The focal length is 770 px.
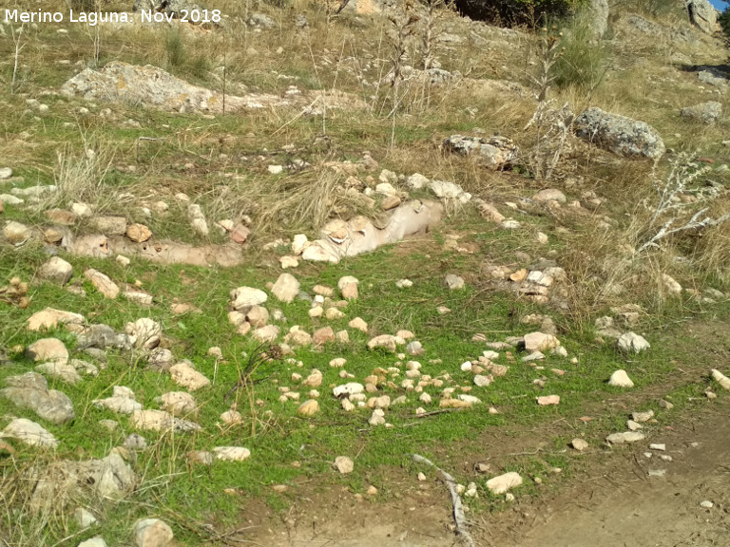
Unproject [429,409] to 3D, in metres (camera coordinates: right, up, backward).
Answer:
(0.27, -0.58, -3.29)

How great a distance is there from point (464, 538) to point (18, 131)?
452 centimetres

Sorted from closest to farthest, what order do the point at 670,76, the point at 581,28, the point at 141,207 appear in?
the point at 141,207 → the point at 581,28 → the point at 670,76

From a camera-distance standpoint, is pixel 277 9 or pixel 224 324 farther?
pixel 277 9

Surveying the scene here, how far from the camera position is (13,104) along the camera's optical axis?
19.5 ft

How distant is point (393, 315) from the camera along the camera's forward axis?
4.09 meters

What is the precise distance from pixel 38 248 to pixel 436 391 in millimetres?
2091

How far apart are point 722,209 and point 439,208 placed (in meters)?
2.17

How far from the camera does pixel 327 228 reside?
15.6ft

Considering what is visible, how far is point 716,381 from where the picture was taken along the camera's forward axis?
12.0 ft

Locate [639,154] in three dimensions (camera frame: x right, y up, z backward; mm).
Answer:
(2500, 1089, -7141)

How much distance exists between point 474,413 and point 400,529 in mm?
875

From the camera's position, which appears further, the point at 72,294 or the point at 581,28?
the point at 581,28

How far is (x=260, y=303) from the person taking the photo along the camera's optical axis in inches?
155

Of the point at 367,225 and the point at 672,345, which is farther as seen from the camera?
the point at 367,225

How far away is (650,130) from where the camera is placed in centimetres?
733

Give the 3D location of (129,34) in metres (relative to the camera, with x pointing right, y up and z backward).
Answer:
(-2.69, 2.74, -8.73)

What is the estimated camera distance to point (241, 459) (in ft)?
9.05

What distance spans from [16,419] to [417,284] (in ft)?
8.00

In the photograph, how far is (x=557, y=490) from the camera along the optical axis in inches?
110

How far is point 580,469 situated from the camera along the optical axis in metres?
2.93

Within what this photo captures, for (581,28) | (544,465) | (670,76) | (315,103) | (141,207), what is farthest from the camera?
(670,76)

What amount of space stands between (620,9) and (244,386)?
16970 mm
